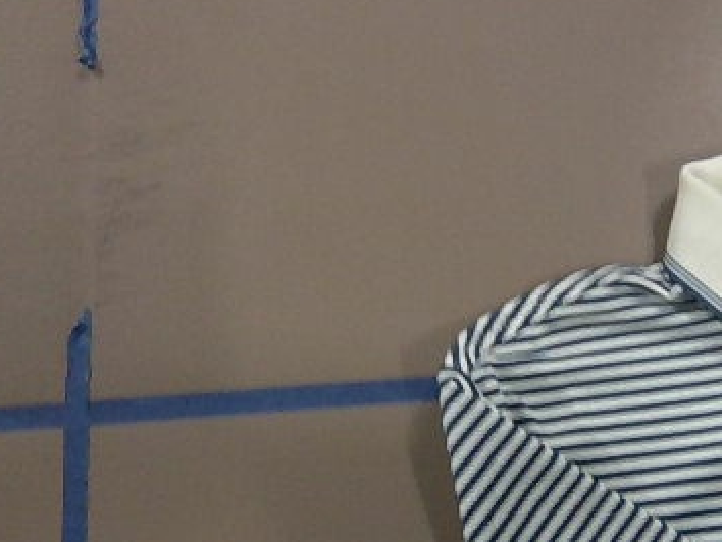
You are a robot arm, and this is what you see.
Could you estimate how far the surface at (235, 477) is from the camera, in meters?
0.376 meters.

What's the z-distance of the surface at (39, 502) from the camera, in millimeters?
383 millimeters.

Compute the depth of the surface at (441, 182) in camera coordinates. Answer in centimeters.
40.1 centimeters.

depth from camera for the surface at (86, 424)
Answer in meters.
0.390 meters.

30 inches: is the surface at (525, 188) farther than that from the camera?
No.

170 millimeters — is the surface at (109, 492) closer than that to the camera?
No.

